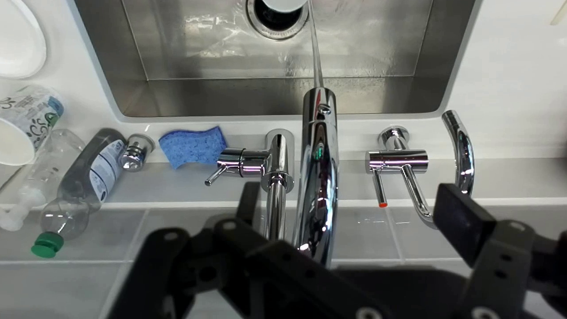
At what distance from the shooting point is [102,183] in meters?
0.512

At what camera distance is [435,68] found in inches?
23.41

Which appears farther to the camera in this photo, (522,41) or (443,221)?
(522,41)

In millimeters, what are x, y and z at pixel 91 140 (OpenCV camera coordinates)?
(-322, -34, 541)

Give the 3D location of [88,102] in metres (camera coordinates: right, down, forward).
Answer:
(-0.326, -0.097, 0.537)

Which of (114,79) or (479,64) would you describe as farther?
(114,79)

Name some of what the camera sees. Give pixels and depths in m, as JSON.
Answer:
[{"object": "blue sponge", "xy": [192, 146], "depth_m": 0.575}, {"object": "low chrome tap", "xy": [397, 160], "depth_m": 0.521}]

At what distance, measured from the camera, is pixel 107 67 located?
1.752 ft

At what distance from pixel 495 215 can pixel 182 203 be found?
1.718ft

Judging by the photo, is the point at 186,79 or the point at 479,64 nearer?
the point at 479,64

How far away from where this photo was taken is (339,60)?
680 millimetres

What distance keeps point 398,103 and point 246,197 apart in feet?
1.849

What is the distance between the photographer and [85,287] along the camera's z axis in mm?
454

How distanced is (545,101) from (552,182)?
146 mm

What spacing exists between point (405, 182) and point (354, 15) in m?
0.337

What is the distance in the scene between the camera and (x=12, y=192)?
543mm

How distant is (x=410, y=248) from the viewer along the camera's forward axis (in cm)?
50.5

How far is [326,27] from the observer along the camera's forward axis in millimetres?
638
